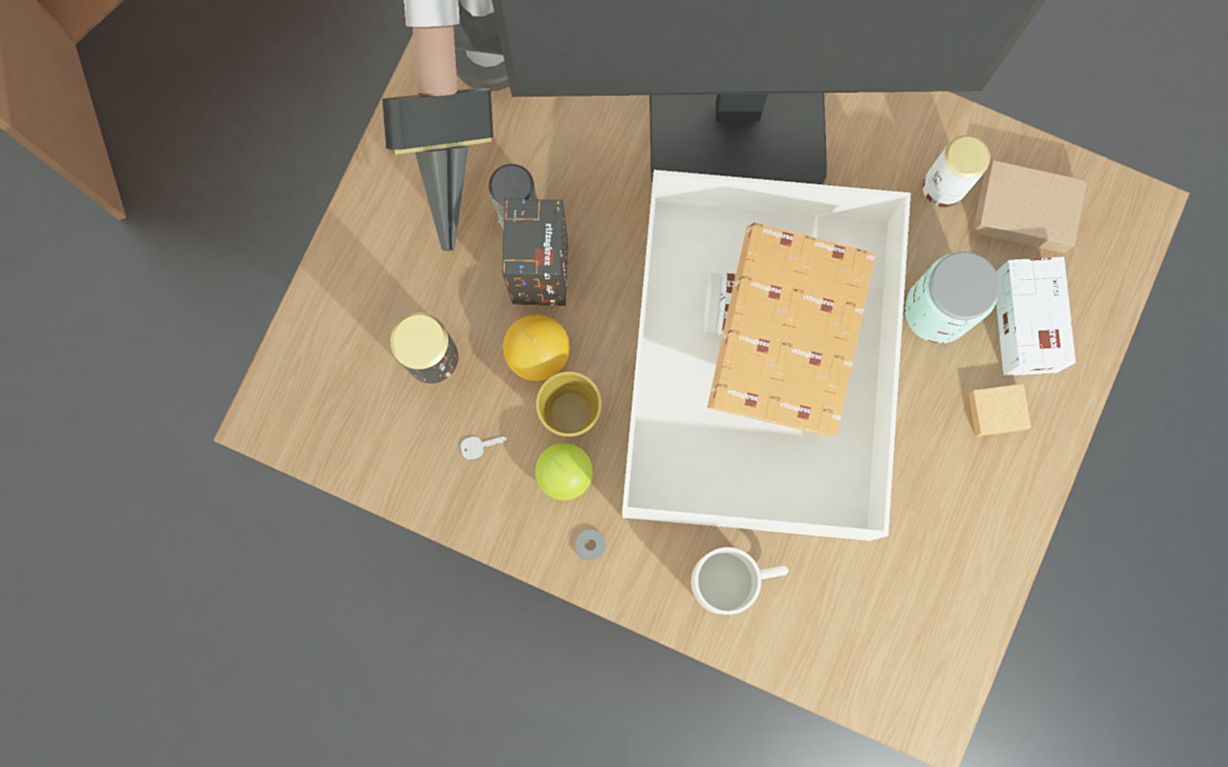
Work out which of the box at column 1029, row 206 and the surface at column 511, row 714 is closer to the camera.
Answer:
the box at column 1029, row 206
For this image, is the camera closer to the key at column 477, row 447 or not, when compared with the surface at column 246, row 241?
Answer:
yes
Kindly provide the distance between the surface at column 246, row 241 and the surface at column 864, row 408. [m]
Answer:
approximately 1.39 meters
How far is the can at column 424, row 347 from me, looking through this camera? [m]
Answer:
approximately 1.70 meters
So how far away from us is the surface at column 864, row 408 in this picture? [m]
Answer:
approximately 1.81 meters
